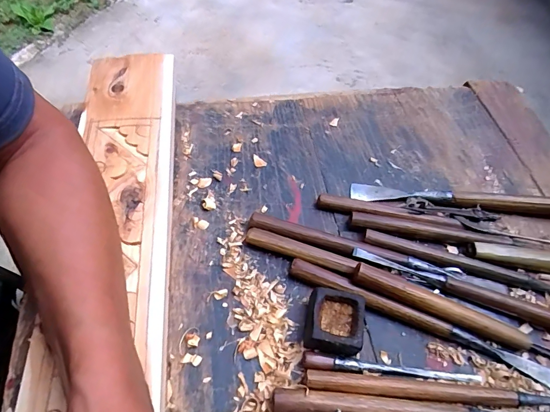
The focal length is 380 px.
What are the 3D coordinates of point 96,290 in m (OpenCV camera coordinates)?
(-0.118, 0.056, 0.250)

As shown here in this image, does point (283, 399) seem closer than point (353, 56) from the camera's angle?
Yes

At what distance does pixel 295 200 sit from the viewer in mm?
409

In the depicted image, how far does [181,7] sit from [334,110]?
50.78 inches

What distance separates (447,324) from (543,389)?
0.289 feet

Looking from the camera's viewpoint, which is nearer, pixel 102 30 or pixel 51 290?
pixel 51 290

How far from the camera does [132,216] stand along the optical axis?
0.35 metres

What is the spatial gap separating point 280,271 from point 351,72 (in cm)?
108.6

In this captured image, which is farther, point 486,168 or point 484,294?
point 486,168

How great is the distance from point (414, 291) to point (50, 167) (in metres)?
0.31

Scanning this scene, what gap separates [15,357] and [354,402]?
272 millimetres

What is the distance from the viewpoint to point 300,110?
0.49 meters

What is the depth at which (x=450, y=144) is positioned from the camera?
459 millimetres

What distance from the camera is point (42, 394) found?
26.8cm

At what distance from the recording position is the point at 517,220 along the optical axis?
404 millimetres

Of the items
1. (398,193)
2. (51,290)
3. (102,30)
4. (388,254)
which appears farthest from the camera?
(102,30)

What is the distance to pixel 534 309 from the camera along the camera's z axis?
1.100 feet

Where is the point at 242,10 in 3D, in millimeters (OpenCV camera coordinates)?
(-130, -796, 1532)

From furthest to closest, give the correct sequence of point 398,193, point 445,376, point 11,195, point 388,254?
point 398,193
point 388,254
point 445,376
point 11,195

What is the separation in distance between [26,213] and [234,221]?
0.18 m

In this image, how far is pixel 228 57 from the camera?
131.5cm

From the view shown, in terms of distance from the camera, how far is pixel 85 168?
30.3cm

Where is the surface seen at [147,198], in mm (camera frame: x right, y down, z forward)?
(-122, -7, 361)
